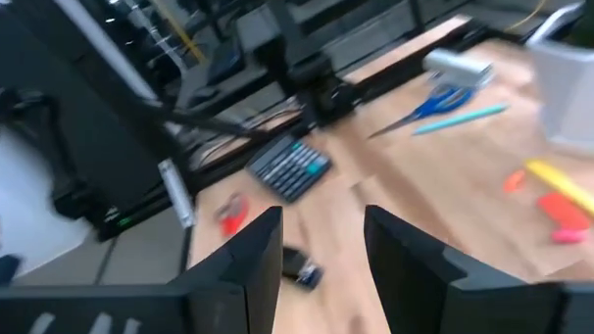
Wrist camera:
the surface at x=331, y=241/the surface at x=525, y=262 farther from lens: the surface at x=331, y=241
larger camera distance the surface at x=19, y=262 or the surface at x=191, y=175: the surface at x=19, y=262
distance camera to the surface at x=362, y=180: 527mm
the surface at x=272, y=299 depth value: 86mm
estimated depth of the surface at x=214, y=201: 686mm
